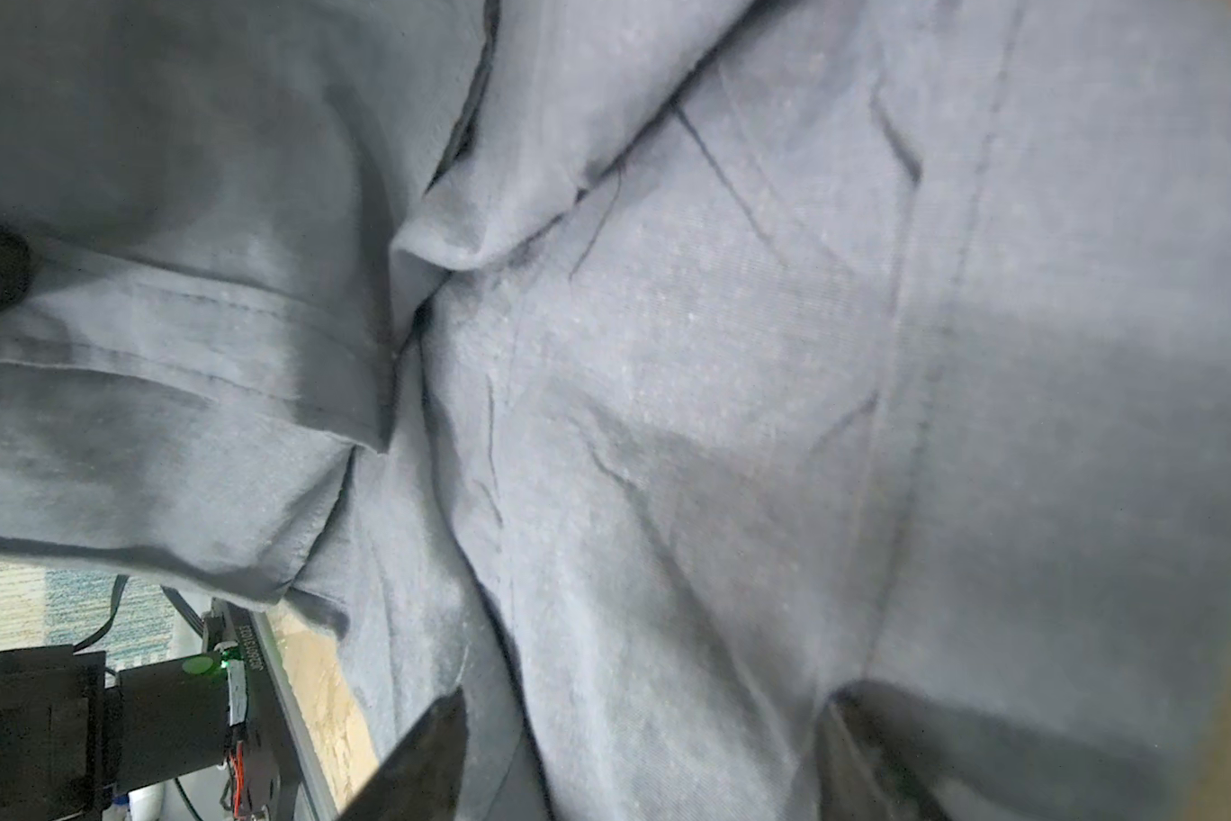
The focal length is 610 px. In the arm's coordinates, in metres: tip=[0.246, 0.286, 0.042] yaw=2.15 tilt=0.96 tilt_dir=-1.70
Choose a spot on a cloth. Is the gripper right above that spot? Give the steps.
Cloth: pixel (881, 256)
Where the gripper would land: (720, 698)
Gap right in the image ≈ 0.034 m
Gap up in the image ≈ 0.067 m
Image right, in the arm's axes = (cos(yaw), sin(yaw)) = (cos(2.15), sin(2.15)) = (-0.547, 0.837)
Image up, in the arm's axes = (-sin(yaw), cos(yaw)) = (-0.837, -0.547)
Move = gap right × image right + gap up × image up = 0.034 × (-0.547, 0.837) + 0.067 × (-0.837, -0.547) = (-0.075, -0.008) m
New position = tip + move = (0.246, 0.286) + (-0.075, -0.008) = (0.171, 0.278) m
Length of the move = √((-0.075)² + (-0.008)²) = 0.075 m
Lined up (within 0.02 m)? 0.075 ≥ 0.02, so no
